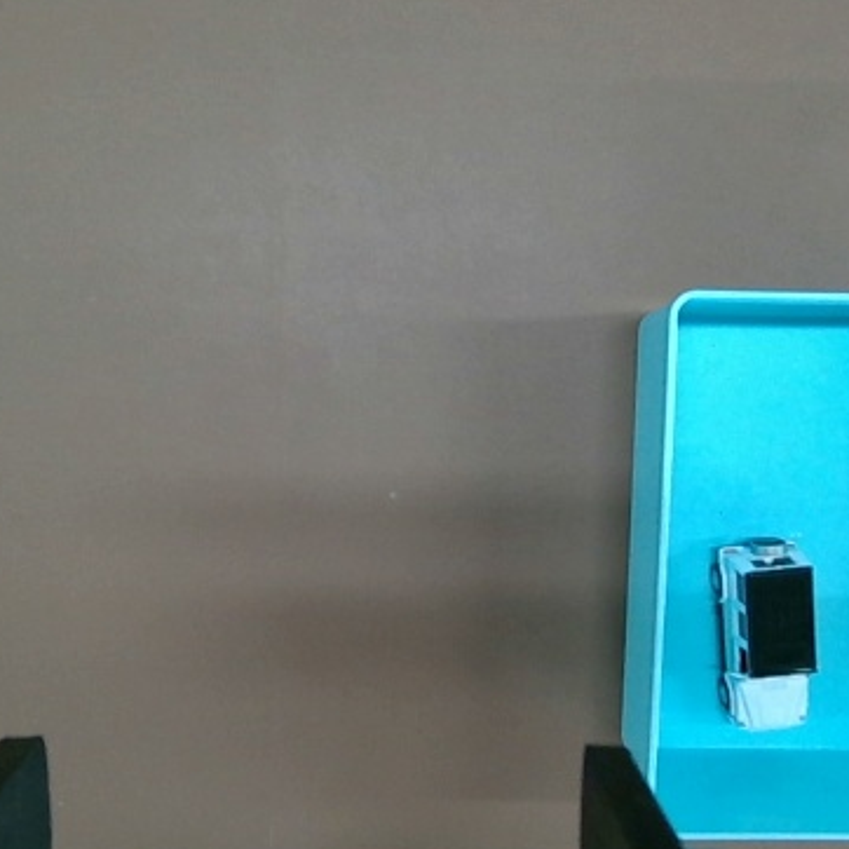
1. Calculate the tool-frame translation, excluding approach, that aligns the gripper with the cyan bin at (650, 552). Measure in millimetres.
Right: 176 millimetres and down: 54 millimetres
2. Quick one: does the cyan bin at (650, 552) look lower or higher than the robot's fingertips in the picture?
Higher
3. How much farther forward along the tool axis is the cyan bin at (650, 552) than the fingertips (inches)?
Approx. 14.9 inches
